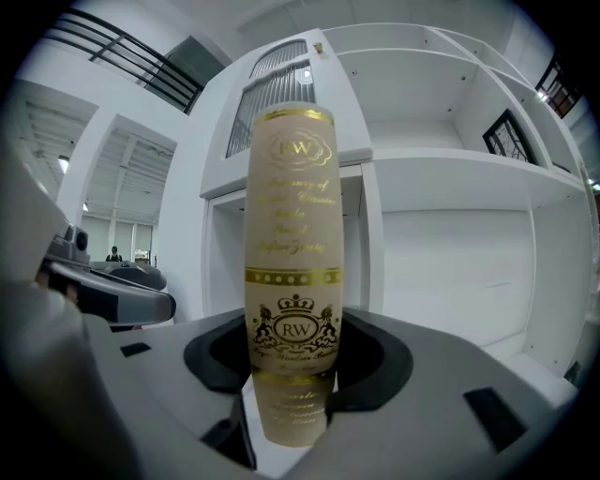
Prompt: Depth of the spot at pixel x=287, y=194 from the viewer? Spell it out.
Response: Seven centimetres.

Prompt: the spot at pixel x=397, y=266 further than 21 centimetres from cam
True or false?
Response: True.

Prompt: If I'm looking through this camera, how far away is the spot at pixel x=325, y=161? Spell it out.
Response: Eight centimetres.

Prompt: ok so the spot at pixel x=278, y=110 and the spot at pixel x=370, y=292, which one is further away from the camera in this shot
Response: The spot at pixel x=370, y=292.

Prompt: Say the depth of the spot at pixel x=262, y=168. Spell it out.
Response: Seven centimetres.

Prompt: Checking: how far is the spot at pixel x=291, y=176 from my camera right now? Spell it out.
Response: Seven centimetres.

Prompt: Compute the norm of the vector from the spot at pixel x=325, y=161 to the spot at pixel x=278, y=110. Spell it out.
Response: Five centimetres.

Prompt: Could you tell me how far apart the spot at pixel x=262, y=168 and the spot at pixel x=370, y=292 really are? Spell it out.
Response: Fifteen centimetres.

